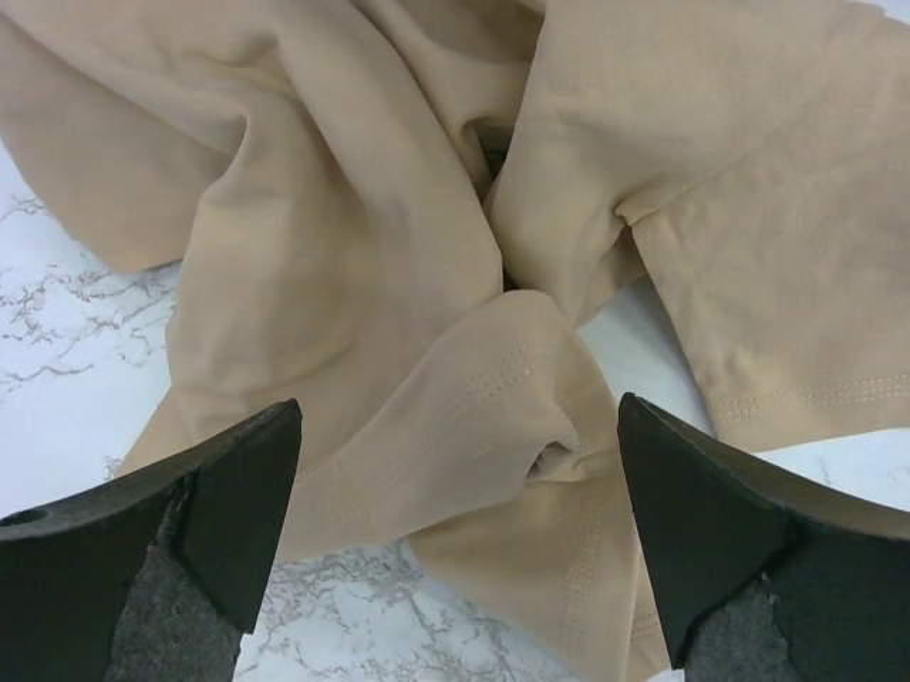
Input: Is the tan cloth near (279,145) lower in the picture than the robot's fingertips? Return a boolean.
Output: False
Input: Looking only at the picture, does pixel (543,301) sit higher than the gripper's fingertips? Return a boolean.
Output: True
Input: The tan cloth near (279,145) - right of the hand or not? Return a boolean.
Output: False
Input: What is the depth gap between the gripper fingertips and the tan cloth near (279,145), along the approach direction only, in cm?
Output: 7.8 cm
